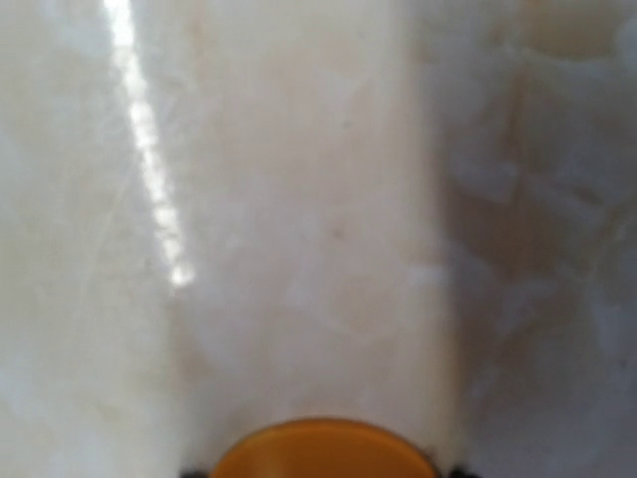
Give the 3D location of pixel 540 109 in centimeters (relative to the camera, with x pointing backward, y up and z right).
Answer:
(-7.4, 2.0, 3.5)

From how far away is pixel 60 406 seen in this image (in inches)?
3.47

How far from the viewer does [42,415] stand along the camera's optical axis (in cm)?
8.9

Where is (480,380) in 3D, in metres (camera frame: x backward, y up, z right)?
(-0.085, -0.025, 0.029)

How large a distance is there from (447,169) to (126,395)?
6.8 cm

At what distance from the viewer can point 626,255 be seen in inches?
3.11

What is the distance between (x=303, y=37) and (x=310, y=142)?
0.016m

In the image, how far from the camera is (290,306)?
0.270 feet

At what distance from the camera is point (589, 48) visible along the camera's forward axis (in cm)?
7.1

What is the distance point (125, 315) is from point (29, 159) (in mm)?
31

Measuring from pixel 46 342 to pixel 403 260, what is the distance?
0.065m

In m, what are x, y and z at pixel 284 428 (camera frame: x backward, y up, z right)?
(-0.086, -0.033, -0.005)

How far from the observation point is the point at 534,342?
8.3 cm

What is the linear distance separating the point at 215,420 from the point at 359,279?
0.037 metres

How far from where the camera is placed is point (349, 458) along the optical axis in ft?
0.278

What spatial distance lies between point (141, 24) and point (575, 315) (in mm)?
86

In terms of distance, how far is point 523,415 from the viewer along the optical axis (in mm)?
87

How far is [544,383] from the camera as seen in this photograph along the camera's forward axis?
0.280ft
